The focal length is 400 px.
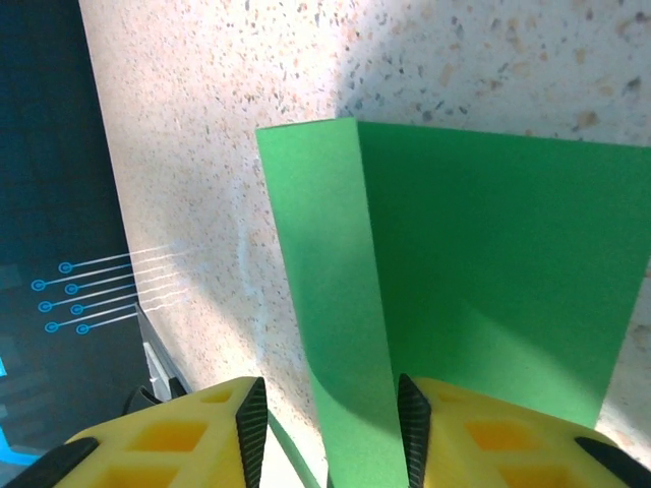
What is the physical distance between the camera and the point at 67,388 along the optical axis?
2.168ft

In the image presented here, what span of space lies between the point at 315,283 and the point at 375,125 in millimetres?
61

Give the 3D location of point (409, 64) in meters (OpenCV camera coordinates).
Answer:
(0.023, -0.051, 0.111)

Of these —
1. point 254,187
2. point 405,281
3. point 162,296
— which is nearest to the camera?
point 405,281

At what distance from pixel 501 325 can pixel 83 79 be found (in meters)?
0.631

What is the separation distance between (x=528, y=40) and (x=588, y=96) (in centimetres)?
1.8

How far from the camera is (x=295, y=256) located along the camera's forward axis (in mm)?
90

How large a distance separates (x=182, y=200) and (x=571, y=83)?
0.955 feet

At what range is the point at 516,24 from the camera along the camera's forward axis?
8.6 cm

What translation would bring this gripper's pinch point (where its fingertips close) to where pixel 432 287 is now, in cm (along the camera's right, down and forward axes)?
(3.0, -2.3, 2.5)

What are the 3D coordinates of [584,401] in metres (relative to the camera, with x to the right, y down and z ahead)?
(0.060, 0.036, 0.091)

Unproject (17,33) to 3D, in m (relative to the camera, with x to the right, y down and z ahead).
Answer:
(-0.389, -0.271, 0.497)

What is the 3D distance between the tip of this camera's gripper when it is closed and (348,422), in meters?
0.010

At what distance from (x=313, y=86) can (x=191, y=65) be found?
0.429 ft

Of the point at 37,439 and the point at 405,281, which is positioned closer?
the point at 405,281

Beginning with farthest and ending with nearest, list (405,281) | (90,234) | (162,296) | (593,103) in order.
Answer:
(90,234), (162,296), (405,281), (593,103)

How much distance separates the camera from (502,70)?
0.296ft

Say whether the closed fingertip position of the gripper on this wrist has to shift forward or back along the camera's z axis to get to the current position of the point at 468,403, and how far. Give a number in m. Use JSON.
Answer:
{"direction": "back", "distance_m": 0.019}

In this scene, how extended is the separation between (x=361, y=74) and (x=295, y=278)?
0.241 ft

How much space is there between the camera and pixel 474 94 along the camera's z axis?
97 millimetres

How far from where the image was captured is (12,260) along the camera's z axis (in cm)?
56.6

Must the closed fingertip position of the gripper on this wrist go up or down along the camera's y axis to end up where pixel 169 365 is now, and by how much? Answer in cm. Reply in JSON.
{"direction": "down", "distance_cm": 12.9}

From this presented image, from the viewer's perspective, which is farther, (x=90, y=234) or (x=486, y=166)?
(x=90, y=234)

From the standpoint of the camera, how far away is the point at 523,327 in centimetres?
9.8

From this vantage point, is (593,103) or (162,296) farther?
(162,296)

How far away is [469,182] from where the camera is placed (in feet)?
0.327

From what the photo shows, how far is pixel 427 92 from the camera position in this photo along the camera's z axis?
4.26 inches
